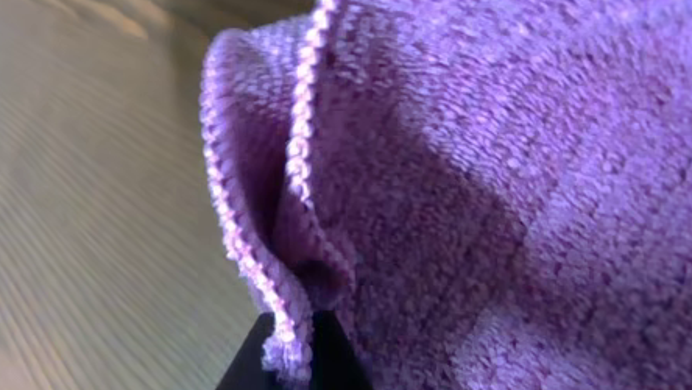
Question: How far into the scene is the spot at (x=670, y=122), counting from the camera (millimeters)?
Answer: Roughly 114 millimeters from the viewpoint.

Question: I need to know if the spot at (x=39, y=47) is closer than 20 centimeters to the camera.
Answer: No.

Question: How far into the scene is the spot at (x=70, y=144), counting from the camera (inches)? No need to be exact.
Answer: 10 inches from the camera.

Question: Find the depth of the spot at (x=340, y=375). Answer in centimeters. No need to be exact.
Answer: Roughly 7 centimeters.

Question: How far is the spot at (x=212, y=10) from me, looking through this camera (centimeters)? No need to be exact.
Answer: It's roughly 21 centimeters from the lens.

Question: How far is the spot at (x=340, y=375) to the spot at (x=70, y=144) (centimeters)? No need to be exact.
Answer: Roughly 24 centimeters in a straight line.

